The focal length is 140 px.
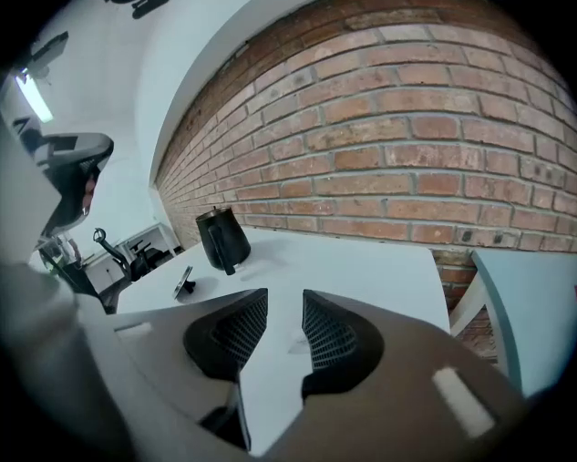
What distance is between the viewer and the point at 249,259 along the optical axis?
38.2 centimetres

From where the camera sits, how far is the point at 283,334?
0.595ft

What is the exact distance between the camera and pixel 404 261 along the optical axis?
9.66 inches

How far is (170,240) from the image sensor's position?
7.324 ft

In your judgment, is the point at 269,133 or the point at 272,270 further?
the point at 269,133

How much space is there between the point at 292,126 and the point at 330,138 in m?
0.112

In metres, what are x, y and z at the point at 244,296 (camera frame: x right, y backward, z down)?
(-0.030, -0.088, 0.046)

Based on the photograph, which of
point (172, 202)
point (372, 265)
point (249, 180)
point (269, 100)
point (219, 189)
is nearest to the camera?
point (372, 265)

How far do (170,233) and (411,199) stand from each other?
3252 mm

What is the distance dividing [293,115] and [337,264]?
389 millimetres

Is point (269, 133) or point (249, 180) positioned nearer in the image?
point (269, 133)

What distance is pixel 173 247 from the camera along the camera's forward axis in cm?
229.7

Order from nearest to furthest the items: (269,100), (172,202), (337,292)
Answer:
(337,292), (269,100), (172,202)

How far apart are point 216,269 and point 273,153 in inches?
14.97

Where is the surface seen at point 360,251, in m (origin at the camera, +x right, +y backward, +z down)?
(0.176, -0.315, 0.050)

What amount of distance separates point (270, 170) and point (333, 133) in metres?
0.220

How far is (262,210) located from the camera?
51.7 centimetres

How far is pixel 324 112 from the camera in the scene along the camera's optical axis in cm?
25.5

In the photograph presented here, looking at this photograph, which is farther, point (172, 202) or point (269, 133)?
point (172, 202)

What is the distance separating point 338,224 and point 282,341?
30.6 cm

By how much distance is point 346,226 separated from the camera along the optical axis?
1.177 feet

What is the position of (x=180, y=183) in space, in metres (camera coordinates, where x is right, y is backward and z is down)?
(-0.900, -0.943, -0.392)

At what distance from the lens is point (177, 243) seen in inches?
91.87
